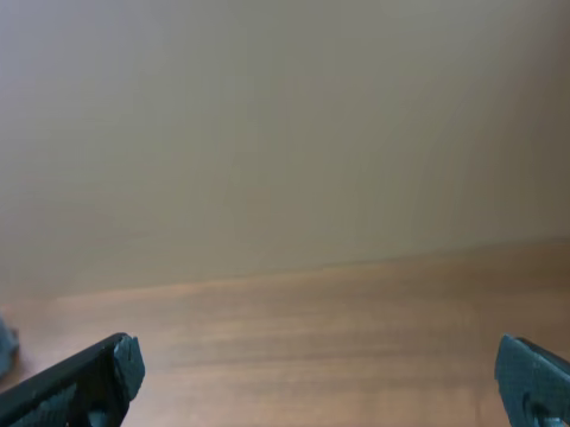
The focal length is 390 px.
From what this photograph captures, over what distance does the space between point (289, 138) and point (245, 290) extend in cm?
27.2

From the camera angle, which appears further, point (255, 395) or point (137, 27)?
point (137, 27)

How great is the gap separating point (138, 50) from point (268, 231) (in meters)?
0.35

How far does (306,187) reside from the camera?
633 millimetres

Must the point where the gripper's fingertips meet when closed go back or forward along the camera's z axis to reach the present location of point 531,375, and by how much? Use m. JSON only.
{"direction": "back", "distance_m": 0.018}

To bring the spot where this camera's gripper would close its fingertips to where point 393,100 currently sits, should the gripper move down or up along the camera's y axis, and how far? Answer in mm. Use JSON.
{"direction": "up", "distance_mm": 201}

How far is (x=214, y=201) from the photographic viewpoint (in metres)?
0.67

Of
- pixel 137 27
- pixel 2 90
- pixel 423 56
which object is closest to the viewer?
pixel 423 56

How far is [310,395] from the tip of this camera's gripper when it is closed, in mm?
369

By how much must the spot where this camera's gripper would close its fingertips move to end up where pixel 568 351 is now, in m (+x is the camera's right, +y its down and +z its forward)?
(0.298, 0.115, 0.293)

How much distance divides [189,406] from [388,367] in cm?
23.4

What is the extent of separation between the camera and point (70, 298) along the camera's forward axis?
80.7cm

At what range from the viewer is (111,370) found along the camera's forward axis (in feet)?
0.28

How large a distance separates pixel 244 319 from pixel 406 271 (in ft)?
0.88

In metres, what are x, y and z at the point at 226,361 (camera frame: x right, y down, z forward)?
(-0.075, 0.193, 0.513)

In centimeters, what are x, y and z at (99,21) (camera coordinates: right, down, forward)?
(-27.4, -28.5, 59.3)

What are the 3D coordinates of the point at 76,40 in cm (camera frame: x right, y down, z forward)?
(-31.5, -26.3, 61.1)

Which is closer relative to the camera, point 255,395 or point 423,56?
point 255,395

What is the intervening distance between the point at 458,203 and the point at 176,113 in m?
0.47

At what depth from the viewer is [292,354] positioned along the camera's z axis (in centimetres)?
49.3

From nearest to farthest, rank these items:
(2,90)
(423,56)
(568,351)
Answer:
(568,351) < (423,56) < (2,90)

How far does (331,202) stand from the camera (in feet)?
2.08

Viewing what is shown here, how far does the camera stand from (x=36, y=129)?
2.248ft

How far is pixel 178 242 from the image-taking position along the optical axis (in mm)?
722

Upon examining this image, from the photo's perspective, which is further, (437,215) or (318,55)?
(437,215)

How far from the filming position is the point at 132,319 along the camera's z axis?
2.204 ft

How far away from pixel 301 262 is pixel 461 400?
0.37 meters
